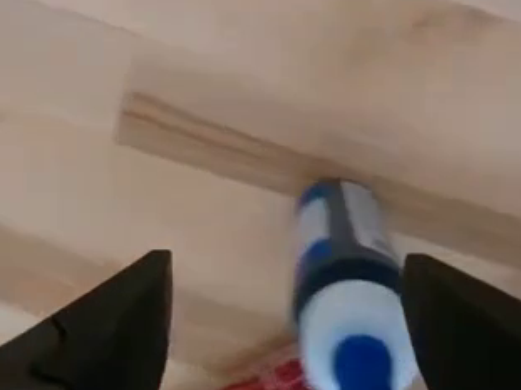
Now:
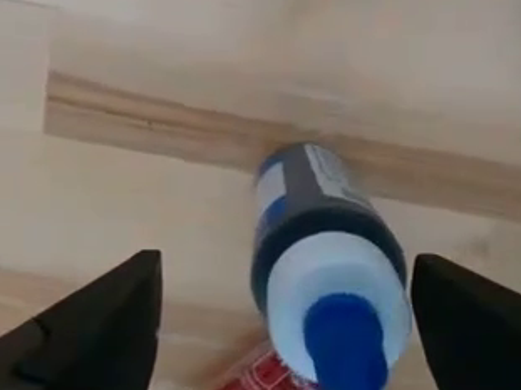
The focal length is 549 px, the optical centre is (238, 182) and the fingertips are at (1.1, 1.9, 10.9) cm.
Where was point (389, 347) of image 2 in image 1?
[396, 383]
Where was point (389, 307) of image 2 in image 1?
[400, 350]
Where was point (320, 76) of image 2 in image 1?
[366, 122]
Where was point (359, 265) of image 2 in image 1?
[380, 312]
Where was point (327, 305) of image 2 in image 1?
[353, 344]
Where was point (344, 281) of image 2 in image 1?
[367, 325]
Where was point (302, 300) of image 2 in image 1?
[332, 337]
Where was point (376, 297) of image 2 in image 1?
[391, 341]
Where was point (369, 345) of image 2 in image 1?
[381, 384]
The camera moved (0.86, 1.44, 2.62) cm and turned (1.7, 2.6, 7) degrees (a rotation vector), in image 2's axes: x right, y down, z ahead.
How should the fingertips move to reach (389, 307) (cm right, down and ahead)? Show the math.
In image 1: (400, 350)
Lens distortion: small
Corrected for the turn = (400, 350) rotated by (-1.7, -2.6, -7) degrees = (395, 346)
Shift in y = 346 - 307 = 39 px
Pixels from centre = 346 - 182 = 164 px
Depth = (focal length * move down - pixels from centre * move ahead) / shift = (549 * 1.44 - 164 * 2.62) / 39 = (790.56 - 429.68) / 39 = 360.88 / 39 = 9.3 cm
Right of the camera = (x - centre x) * depth / focal length = (389 - 238) * 9.3 / 549 = 2.6 cm
Down from the camera = (y - centre y) * depth / focal length = (307 - 182) * 9.3 / 549 = 2.1 cm
Offset = (right, down, depth) - fingertips = (2.6, 2.1, 9.3) - (1.1, 1.9, 10.9) = (1.5, 0.2, -1.6) cm
Between the fingers? yes
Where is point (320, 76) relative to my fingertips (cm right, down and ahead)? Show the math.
In image 1: (366, 122)
Lens distortion: small
Corrected for the turn = (366, 122) rotated by (-1.7, -2.6, -7) degrees = (333, 125)
Shift in y = 125 - 76 = 49 px
Pixels from centre = 125 - 182 = -57 px
Depth = (focal length * move down - pixels from centre * move ahead) / shift = (549 * 1.44 - (-57) * 2.62) / 49 = (790.56 - (-149.34)) / 49 = 939.9 / 49 = 19.2 cm
Right of the camera = (x - centre x) * depth / focal length = (320 - 238) * 19.2 / 549 = 2.9 cm
Down from the camera = (y - centre y) * depth / focal length = (76 - 182) * 19.2 / 549 = -3.7 cm
Offset = (right, down, depth) - fingertips = (2.9, -3.7, 19.2) - (1.1, 1.9, 10.9) = (1.8, -5.6, 8.3) cm
Between the fingers? no
